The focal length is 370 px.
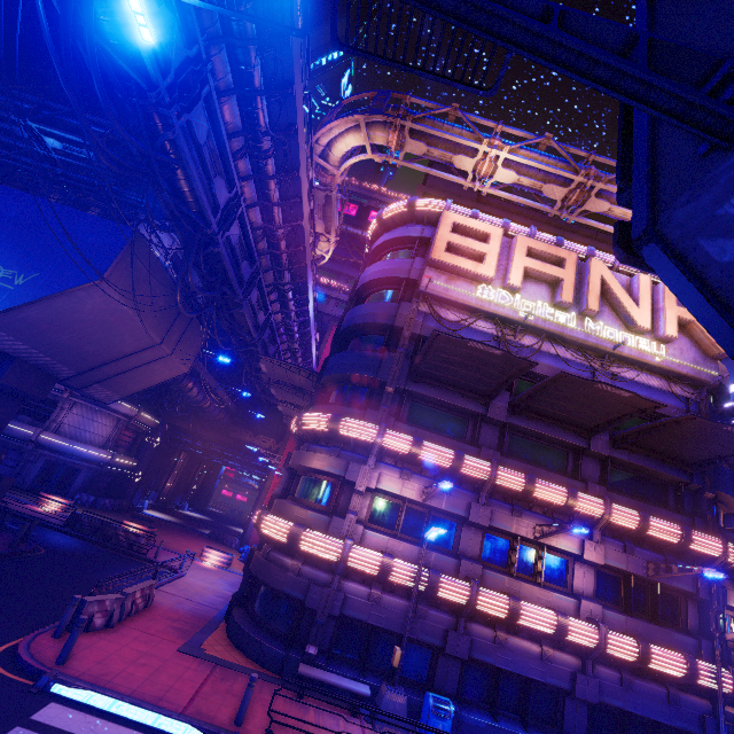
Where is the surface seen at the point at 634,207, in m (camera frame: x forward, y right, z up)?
(2.96, 2.16, 1.29)

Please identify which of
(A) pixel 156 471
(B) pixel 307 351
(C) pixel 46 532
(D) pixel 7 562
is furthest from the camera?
(A) pixel 156 471

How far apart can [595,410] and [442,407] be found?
6.46 meters

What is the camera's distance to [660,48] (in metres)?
2.36

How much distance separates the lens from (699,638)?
48.3ft

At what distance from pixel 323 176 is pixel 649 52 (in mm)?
23579

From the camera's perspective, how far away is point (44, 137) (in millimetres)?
23625

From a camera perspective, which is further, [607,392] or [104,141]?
[104,141]

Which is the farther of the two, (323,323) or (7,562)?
(323,323)

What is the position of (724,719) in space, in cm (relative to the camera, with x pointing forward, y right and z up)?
(1287, 1253, -1236)

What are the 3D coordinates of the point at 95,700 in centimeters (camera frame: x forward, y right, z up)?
(876, -647, -795)

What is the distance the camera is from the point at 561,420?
17.2 meters

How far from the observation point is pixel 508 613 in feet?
44.5

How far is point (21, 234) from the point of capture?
14523 mm

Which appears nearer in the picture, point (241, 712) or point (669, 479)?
point (241, 712)

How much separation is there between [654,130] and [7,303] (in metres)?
18.7

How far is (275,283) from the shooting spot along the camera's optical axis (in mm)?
23406

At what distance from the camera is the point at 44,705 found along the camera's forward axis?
324 inches

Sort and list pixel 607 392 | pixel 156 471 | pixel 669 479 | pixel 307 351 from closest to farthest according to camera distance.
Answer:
pixel 607 392 < pixel 669 479 < pixel 307 351 < pixel 156 471

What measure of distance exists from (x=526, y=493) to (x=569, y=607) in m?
4.54

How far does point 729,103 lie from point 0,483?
945 inches

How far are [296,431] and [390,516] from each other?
6.31 m

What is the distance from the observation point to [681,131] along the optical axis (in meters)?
2.76
